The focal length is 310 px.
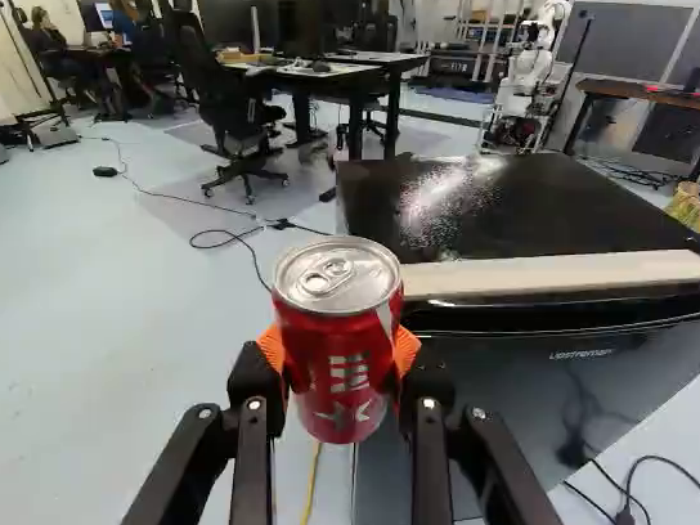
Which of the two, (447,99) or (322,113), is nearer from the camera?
(322,113)

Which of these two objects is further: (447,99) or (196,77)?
(447,99)

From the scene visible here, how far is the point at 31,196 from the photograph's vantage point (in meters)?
2.291

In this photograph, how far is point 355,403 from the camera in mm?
149

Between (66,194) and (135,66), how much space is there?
2454 millimetres

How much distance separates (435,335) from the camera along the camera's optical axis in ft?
1.011

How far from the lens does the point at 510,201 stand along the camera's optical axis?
481 mm

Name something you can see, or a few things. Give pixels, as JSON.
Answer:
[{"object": "red can", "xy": [337, 389]}]

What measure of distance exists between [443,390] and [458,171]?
52.1cm

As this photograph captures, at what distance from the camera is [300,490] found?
809mm

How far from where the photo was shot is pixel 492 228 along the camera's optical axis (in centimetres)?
41.8

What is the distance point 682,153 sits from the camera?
2544mm

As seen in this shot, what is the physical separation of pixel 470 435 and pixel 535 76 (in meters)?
3.150

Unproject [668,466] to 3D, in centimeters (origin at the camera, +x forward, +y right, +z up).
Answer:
(89.5, 97.2, -62.2)

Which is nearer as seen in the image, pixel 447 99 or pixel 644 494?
pixel 644 494

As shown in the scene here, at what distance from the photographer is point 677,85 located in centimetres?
245.8

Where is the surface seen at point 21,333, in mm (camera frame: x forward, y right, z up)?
(1224, -1404, -304)

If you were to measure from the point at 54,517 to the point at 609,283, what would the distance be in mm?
1307
